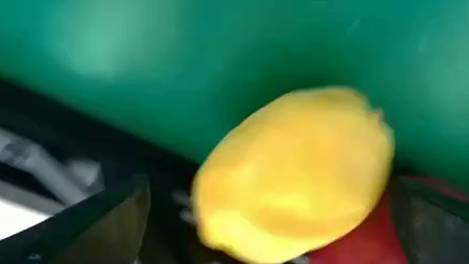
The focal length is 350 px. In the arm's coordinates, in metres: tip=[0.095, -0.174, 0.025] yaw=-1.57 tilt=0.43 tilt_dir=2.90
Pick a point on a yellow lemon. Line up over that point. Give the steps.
Yellow lemon: at (295, 172)
Spot straight below the gripper: (257, 189)
Error right in the picture: about 0.011 m
Error up in the picture: about 0.007 m
Picture right, in the arm's axes = (cos(yaw), sin(yaw)) = (cos(-1.57), sin(-1.57)) = (0.001, -1.000)
Picture up, in the arm's axes = (-sin(yaw), cos(yaw)) = (1.000, 0.001)
Move = error right * picture right + error up * picture up = 0.011 * (0.001, -1.000) + 0.007 * (1.000, 0.001) = (0.007, -0.011) m
Target = tip + move = (0.095, -0.174) + (0.007, -0.011) = (0.102, -0.185) m
Distance to move = sqrt(0.007^2 + (-0.011)^2) = 0.013 m
Lined up before moving (within 0.02 m)? 0.013 < 0.02, so yes
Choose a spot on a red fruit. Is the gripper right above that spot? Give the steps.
Red fruit: at (365, 260)
Spot straight below the gripper: (257, 189)
Error right in the picture: about 0.038 m
Error up in the picture: about -0.023 m
Picture right, in the arm's axes = (cos(yaw), sin(yaw)) = (cos(-1.57), sin(-1.57)) = (0.001, -1.000)
Picture up, in the arm's axes = (-sin(yaw), cos(yaw)) = (1.000, 0.001)
Move = error right * picture right + error up * picture up = 0.038 * (0.001, -1.000) + (-0.023) * (1.000, 0.001) = (-0.023, -0.038) m
Target = tip + move = (0.095, -0.174) + (-0.023, -0.038) = (0.072, -0.212) m
Distance to move = sqrt((-0.023)^2 + (-0.038)^2) = 0.044 m
Lined up (within 0.02 m)? 0.044 >= 0.02, so no
